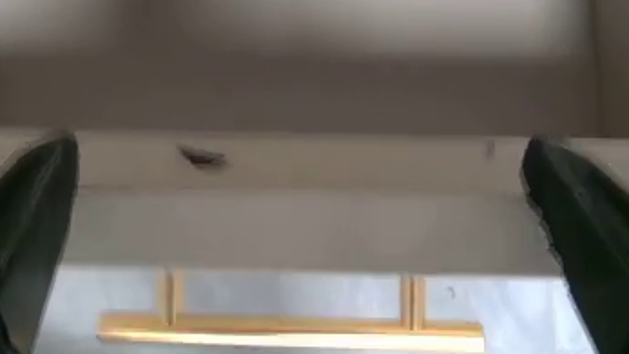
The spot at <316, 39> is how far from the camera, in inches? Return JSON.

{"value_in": 11.9}

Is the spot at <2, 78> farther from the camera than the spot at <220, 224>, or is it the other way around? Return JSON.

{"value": "spot at <2, 78>"}

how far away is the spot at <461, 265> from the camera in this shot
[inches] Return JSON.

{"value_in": 5.8}

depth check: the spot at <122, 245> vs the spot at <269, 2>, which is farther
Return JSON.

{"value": "spot at <269, 2>"}

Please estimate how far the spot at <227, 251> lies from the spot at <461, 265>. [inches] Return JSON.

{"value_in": 2.2}

